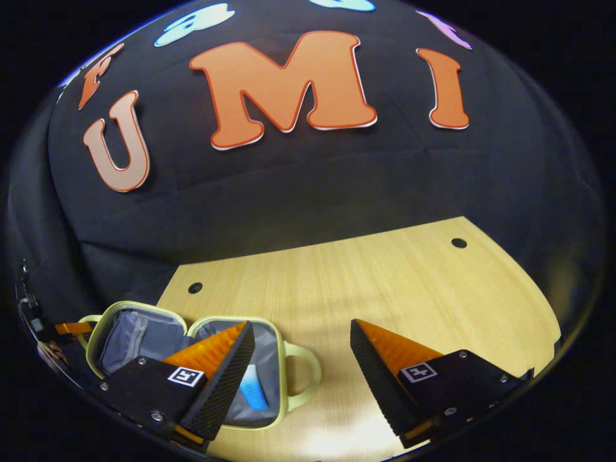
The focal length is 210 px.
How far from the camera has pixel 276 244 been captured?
63.5cm

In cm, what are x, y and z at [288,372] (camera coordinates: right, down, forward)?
(-3.3, 31.0, 30.9)

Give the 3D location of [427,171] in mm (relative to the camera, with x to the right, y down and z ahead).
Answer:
(351, -197, 506)

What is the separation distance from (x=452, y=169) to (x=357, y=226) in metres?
0.387

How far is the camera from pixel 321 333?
39.6cm

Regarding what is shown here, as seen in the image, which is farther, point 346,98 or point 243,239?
point 243,239

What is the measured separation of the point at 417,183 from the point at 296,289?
48.6 centimetres

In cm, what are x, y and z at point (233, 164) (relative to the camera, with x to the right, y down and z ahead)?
(-17.1, -17.8, 43.7)

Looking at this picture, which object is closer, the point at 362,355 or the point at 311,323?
the point at 362,355

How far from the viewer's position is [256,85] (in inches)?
12.30

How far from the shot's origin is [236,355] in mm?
96

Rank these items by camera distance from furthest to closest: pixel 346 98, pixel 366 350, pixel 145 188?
pixel 145 188 > pixel 346 98 > pixel 366 350

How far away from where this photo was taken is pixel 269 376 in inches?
11.74

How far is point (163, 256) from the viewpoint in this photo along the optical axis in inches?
23.45

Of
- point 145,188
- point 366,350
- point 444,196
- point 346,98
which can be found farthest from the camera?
point 444,196

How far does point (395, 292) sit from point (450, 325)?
17.4 cm

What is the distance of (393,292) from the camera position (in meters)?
0.457

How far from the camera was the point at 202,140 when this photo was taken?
0.379 meters

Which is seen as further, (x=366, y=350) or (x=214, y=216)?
(x=214, y=216)

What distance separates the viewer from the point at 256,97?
33.3 cm

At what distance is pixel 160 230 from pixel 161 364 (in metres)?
0.613

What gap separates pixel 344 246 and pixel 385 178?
272 millimetres

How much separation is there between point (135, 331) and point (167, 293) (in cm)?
23.5
